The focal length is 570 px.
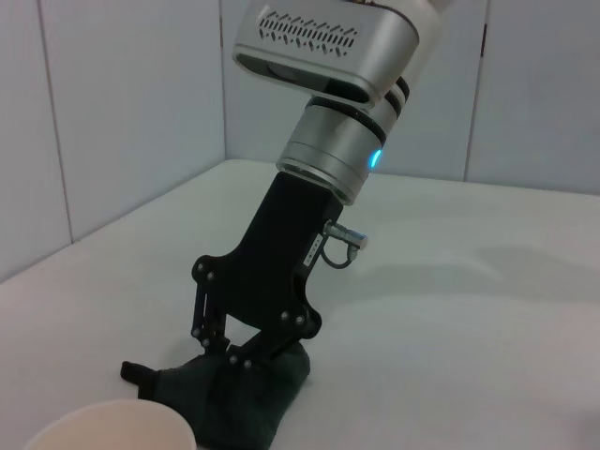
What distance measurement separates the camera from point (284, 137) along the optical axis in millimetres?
914

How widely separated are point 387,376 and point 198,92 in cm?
55.3

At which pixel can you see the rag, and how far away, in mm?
(234, 402), 340 mm

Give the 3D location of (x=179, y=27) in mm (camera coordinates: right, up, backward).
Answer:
(-152, 266, -763)

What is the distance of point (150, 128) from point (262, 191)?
0.175 meters

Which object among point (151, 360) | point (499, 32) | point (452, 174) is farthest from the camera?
point (452, 174)

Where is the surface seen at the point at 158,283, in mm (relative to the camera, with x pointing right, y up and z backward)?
(-128, -53, -543)

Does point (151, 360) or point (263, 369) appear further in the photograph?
point (151, 360)

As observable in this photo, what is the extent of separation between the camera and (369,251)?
0.624 meters

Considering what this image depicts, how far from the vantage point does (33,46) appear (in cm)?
53.1

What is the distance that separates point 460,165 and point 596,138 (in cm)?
18.1

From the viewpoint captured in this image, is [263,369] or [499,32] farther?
[499,32]

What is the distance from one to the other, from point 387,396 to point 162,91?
510 millimetres

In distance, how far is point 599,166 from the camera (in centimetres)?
80.4

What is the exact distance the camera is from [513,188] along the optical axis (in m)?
0.845

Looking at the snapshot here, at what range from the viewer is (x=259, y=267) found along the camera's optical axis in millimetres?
336

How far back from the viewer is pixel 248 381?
0.343 m

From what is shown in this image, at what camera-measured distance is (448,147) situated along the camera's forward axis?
2.786ft
